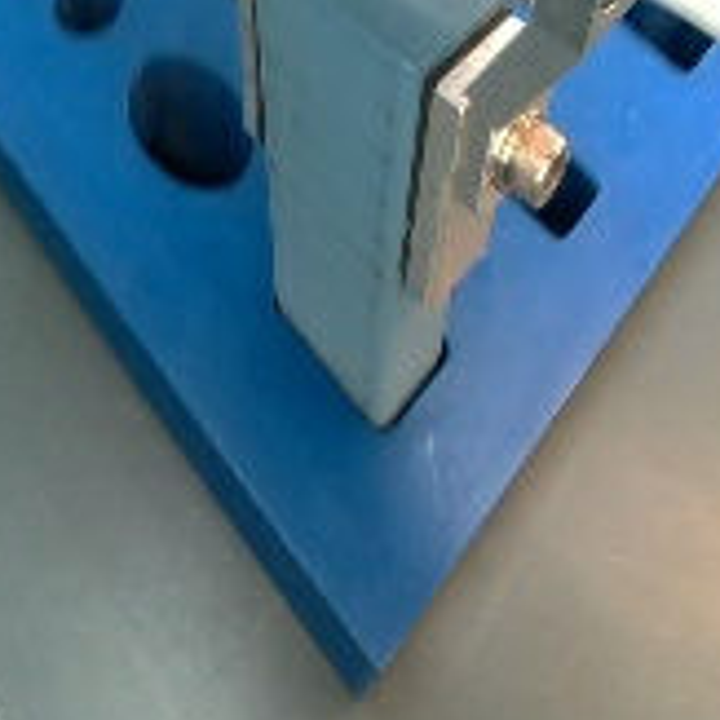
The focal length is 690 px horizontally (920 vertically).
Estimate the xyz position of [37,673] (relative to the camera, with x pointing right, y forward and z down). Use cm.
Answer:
(-9.2, 19.3, 6.7)

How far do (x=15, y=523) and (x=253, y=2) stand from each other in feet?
0.487

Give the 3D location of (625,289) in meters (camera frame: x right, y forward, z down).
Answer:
(0.074, 0.199, -0.015)

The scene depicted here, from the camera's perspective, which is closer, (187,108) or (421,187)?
(421,187)

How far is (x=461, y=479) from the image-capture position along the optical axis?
0.174m

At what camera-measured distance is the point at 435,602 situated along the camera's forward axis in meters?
0.212

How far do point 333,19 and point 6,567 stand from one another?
0.534ft

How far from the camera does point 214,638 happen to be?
0.662 feet

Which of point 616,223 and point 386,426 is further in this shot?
point 616,223

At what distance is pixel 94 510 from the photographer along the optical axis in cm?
21.0

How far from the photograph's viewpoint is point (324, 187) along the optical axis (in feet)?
0.443

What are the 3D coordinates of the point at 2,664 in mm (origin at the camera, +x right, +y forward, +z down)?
(-102, 193, 65)

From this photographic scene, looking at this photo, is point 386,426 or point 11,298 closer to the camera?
point 386,426

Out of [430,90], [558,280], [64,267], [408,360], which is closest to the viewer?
[430,90]

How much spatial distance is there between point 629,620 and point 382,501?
0.314 ft

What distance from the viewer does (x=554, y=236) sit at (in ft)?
0.670

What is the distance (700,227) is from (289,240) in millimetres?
187

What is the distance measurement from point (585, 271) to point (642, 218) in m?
0.025

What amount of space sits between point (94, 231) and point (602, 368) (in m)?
0.171

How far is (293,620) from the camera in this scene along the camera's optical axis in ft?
0.675

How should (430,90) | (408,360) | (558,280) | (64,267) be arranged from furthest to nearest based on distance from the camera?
1. (64,267)
2. (558,280)
3. (408,360)
4. (430,90)

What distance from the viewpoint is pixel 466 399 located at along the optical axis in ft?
0.596

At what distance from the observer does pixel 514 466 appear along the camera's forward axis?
177 millimetres
